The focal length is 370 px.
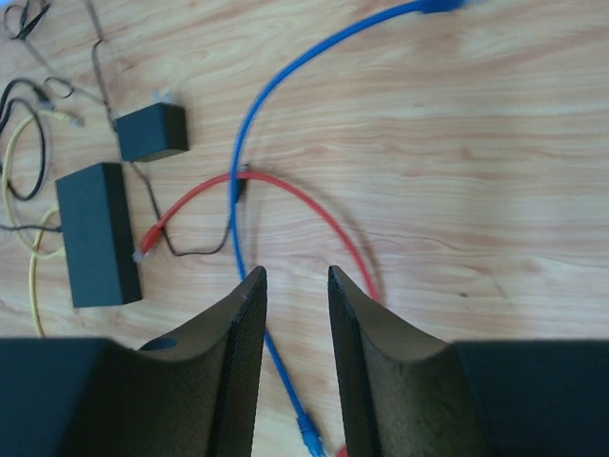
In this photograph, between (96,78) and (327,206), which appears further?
(96,78)

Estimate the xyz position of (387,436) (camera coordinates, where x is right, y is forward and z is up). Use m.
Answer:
(0.014, 0.060, -0.034)

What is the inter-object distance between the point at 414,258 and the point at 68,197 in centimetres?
39.9

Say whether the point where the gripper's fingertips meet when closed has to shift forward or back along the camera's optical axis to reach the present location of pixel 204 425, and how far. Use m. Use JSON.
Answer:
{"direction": "back", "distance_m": 0.089}

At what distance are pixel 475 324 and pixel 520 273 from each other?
0.044 metres

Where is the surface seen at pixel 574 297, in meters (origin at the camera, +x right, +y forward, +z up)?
(0.164, 0.217, -0.042)

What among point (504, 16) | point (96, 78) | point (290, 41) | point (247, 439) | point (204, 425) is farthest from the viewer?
point (96, 78)

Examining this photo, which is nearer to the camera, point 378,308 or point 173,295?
point 378,308

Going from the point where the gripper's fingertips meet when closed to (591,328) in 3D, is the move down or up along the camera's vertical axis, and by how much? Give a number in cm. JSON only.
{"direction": "down", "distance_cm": 4.0}

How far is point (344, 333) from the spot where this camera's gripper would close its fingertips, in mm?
57

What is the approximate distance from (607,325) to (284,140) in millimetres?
250

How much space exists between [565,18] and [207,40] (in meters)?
0.280

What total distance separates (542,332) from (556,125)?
0.127 metres

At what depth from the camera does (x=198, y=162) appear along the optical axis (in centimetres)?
36.0

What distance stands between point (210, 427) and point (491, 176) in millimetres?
231

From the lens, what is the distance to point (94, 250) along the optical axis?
413mm

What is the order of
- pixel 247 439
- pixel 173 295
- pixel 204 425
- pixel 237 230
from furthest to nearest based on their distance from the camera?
1. pixel 173 295
2. pixel 237 230
3. pixel 247 439
4. pixel 204 425

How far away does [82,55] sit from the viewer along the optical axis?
442mm

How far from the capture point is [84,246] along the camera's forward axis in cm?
42.3

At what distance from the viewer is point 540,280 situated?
0.739ft

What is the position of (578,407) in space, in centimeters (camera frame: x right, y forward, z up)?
(2.3, 3.0, -1.5)

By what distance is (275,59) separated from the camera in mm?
309

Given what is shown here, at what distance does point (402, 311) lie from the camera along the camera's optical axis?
0.269 metres

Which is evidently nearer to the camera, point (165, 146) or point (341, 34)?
point (341, 34)

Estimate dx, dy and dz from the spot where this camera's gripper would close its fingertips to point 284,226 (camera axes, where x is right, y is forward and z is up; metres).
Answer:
(-0.012, 0.166, 0.021)

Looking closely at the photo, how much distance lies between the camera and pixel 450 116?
24.5 cm

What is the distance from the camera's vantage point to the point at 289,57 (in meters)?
0.302
